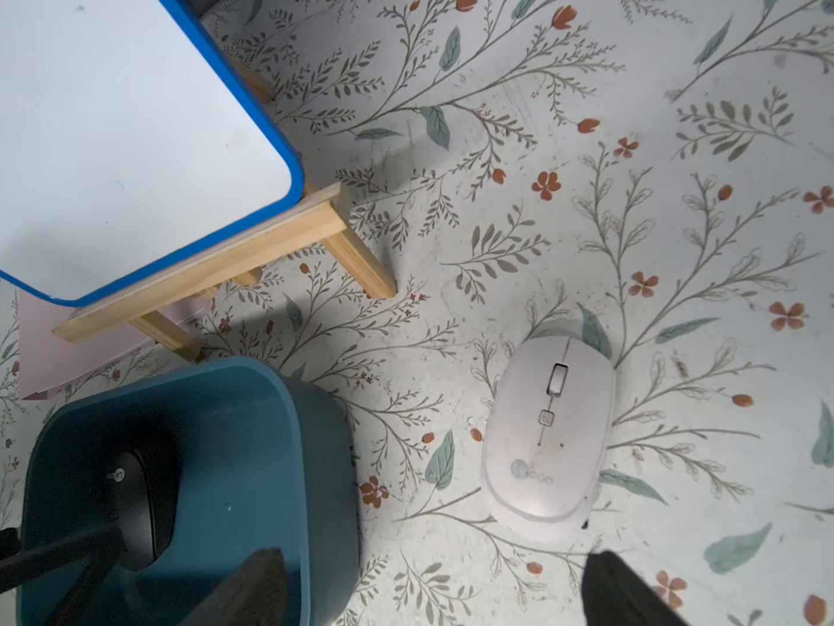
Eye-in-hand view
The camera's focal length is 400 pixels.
Prompt: lateral offset of the ribbed white mouse seen at (550, 420) from the gripper fingers? Round it. Spell it out.
Response: Five centimetres right

Prompt: how far ahead of the gripper tips is the ribbed white mouse seen at (550, 420) along its axis
Round it. Spell it out.
Response: Ten centimetres

